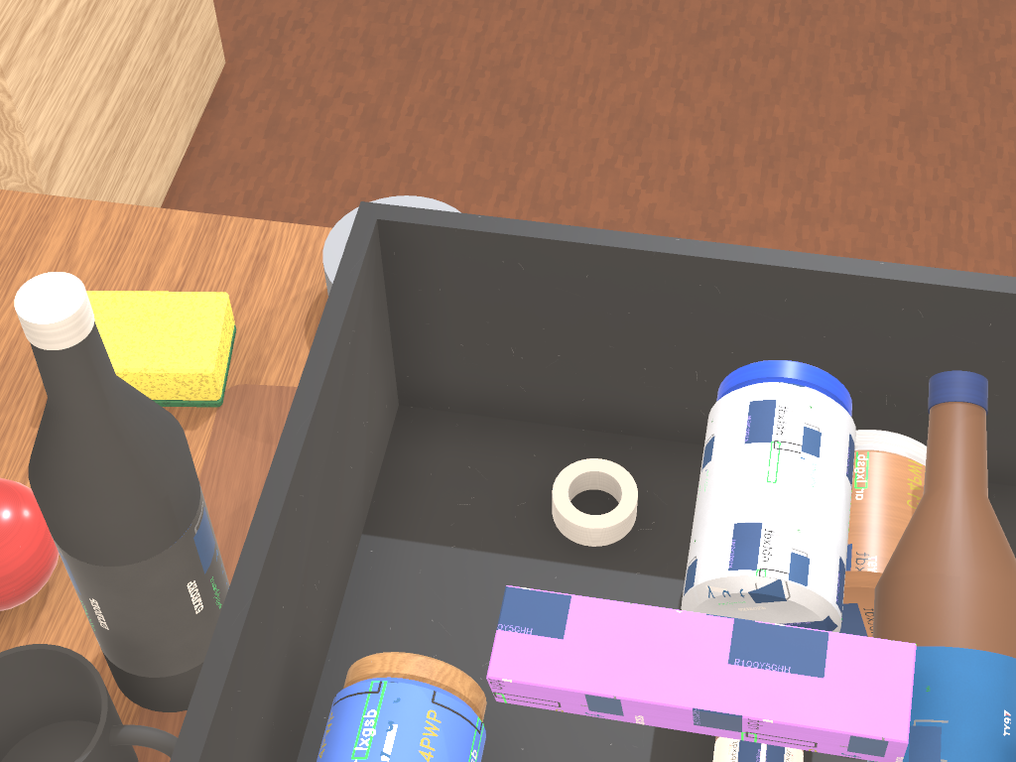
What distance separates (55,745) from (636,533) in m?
0.351

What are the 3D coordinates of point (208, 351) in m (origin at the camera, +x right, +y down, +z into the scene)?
(-0.188, -0.018, 0.996)

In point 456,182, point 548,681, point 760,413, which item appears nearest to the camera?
point 548,681

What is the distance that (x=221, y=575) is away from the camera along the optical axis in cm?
83.8

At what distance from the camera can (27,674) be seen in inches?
32.61

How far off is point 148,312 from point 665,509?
354 millimetres

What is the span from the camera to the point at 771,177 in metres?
2.354

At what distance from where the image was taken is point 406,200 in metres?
1.063

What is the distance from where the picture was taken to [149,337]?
1.005 metres

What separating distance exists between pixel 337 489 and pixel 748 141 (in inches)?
65.19

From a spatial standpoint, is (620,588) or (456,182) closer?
(620,588)

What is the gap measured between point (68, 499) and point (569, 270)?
0.306 meters

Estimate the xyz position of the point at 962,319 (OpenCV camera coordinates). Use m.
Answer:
(0.247, -0.033, 0.859)

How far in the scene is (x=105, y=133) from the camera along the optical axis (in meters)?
2.097

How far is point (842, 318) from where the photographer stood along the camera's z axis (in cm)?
87.5

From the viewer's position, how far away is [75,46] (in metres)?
1.970

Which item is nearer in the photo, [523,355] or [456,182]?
[523,355]

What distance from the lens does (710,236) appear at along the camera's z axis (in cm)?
227.8

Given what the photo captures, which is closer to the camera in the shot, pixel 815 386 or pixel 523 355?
pixel 815 386

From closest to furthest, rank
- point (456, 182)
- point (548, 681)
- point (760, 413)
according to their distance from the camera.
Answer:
point (548, 681), point (760, 413), point (456, 182)

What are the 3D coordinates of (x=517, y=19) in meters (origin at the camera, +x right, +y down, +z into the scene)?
(0.015, -0.595, 2.600)

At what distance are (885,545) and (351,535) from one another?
11.93 inches

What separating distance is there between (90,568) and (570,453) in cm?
32.7
